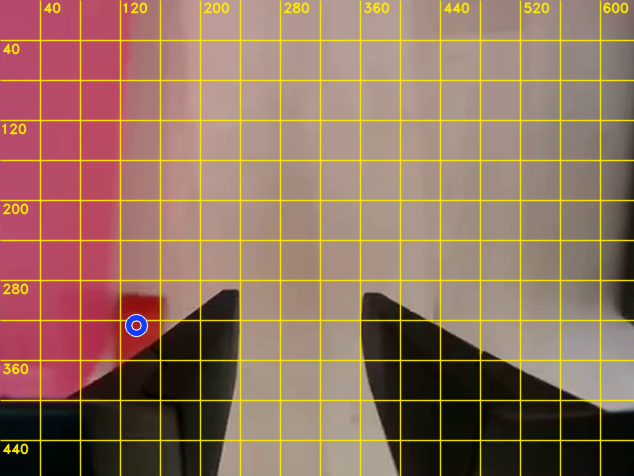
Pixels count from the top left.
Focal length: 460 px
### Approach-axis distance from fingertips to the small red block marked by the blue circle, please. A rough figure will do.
Roughly 0.08 m.

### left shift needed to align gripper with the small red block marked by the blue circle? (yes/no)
Yes.

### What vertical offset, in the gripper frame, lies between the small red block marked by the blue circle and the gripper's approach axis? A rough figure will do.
Down: 0.05 m.

